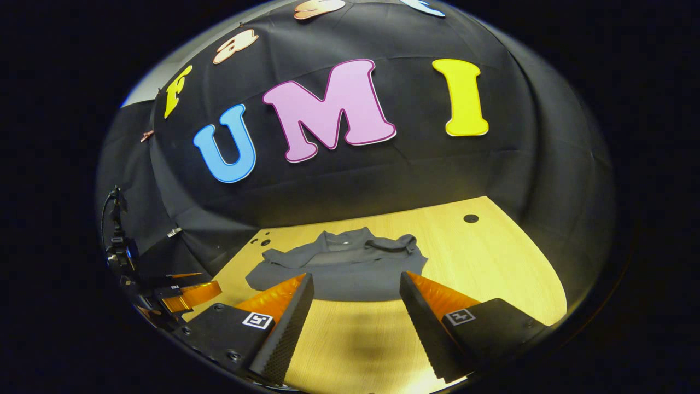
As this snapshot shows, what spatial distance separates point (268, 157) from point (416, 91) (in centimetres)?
52.2

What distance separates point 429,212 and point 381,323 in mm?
468

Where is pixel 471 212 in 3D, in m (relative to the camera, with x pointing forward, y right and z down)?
(0.513, 0.426, 0.041)

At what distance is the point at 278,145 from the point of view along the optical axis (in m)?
0.50

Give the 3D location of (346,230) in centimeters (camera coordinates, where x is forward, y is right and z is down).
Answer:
(64.4, -1.6, 12.0)

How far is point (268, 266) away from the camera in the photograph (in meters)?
0.52

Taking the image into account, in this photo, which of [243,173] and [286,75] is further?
[243,173]

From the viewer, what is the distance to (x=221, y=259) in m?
0.70

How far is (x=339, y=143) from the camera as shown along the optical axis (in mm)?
490

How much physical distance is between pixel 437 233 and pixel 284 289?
1.592 feet

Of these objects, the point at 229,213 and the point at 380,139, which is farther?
the point at 229,213

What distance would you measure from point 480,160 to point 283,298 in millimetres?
672

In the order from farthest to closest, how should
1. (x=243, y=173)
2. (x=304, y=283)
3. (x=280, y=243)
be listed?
(x=280, y=243) > (x=243, y=173) > (x=304, y=283)

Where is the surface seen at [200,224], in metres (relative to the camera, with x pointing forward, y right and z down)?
(0.663, -0.788, 0.133)

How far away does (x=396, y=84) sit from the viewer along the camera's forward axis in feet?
1.21

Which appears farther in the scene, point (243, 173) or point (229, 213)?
point (229, 213)

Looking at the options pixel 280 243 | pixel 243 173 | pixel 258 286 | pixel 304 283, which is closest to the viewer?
pixel 304 283

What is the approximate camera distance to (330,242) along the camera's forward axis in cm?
58.3

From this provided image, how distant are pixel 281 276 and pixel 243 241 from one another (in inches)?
18.96

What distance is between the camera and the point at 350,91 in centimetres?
39.1

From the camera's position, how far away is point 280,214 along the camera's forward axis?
0.71m

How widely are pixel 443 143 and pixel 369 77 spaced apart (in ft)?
1.01

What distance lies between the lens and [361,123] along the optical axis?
17.61 inches
